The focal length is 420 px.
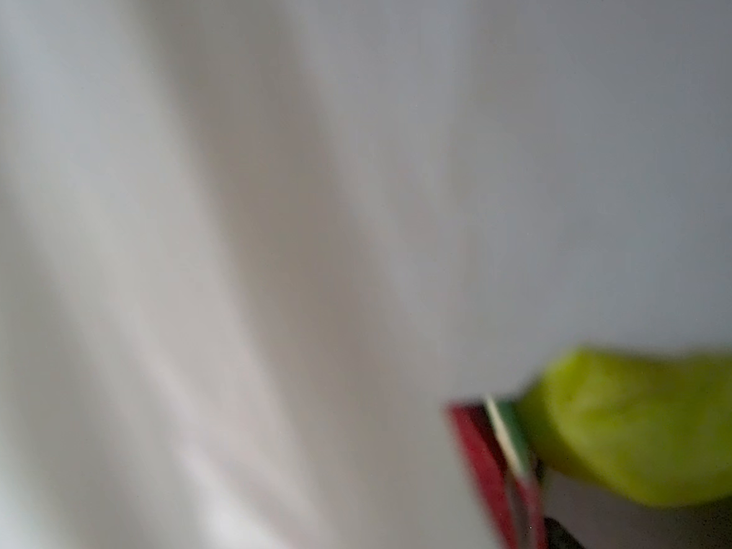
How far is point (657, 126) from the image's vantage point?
0.139 metres

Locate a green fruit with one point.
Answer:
[696,430]

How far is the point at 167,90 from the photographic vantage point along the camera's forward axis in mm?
183

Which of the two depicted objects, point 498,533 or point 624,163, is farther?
point 624,163

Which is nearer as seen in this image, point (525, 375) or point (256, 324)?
point (525, 375)

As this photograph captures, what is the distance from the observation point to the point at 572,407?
11.2cm

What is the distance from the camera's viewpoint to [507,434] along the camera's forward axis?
10.5 cm

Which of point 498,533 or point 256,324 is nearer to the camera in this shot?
point 498,533

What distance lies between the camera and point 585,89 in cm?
14.5

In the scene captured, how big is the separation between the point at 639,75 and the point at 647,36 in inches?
0.48

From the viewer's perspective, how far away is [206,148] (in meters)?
0.164

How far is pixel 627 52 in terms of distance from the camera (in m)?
0.145

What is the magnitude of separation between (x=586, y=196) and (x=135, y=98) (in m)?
0.186

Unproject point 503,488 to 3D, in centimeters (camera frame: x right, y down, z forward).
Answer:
(3.0, 4.5, 9.3)

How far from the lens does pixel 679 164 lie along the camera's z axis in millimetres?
136

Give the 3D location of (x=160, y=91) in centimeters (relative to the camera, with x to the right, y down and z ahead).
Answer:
(-9.1, -7.5, 18.3)

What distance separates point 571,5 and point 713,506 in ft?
0.493

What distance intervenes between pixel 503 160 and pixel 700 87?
60 millimetres
